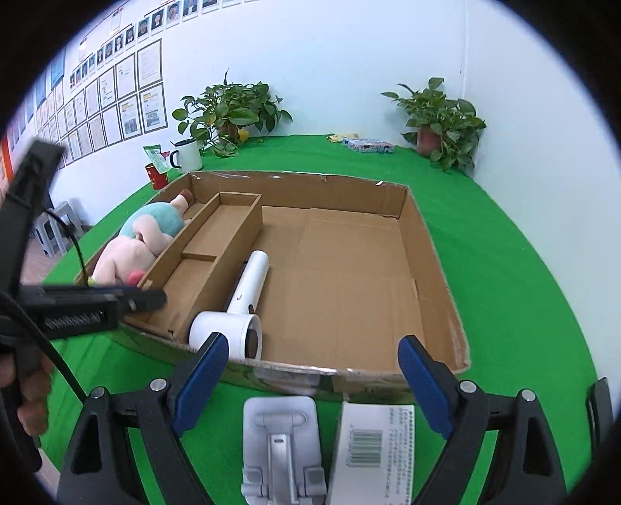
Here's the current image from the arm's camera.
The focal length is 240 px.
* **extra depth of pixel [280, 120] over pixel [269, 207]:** 59.9 centimeters
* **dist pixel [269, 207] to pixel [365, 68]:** 96.8 centimeters
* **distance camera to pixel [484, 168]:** 69.6 centimeters
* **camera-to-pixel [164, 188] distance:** 36.2 centimeters
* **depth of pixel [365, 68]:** 82.0 centimeters
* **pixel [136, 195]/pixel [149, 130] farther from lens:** pixel [149, 130]
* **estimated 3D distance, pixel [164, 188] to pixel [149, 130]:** 134.7 centimeters
